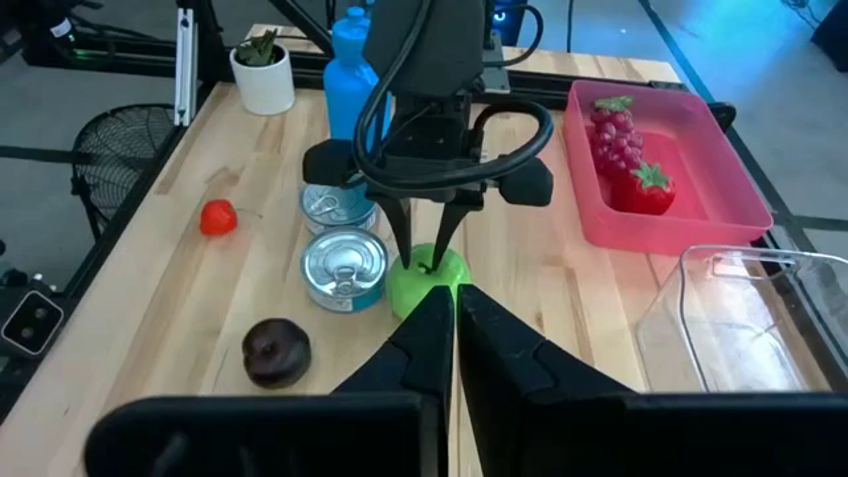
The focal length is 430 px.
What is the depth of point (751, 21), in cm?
298.2
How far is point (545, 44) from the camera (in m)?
2.586
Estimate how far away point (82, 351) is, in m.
0.378
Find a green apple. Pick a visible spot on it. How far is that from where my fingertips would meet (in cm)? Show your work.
Where the fingertips would meet: pixel (463, 308), depth ≈ 10.9 cm
Green apple: pixel (411, 284), depth ≈ 37.9 cm
Ahead = object depth - fingertip depth = 37.9 - 10.9 = 27.0 cm
Right of the fingertips ≈ -2.0 cm
Down from the fingertips ≈ 2.5 cm
Total distance = √(ahead² + right² + down²) = √(27.0² + (-2.0)² + 2.5²) = 27.2 cm
